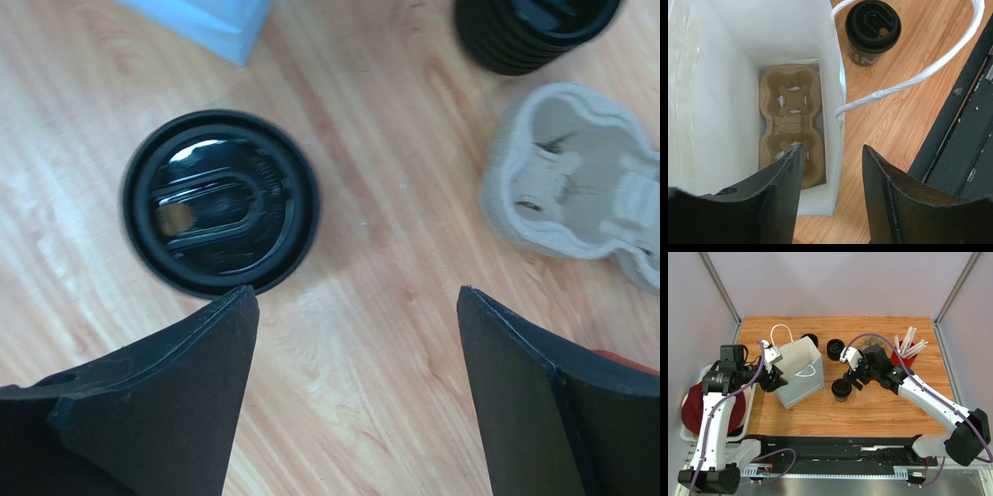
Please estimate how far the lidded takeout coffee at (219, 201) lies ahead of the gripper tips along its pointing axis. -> Measured along the approach axis, the fingertips are short of the lidded takeout coffee at (219, 201) by 5.7 cm.
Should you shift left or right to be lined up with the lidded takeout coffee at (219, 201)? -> Measured against the claw, the lidded takeout coffee at (219, 201) lies left.
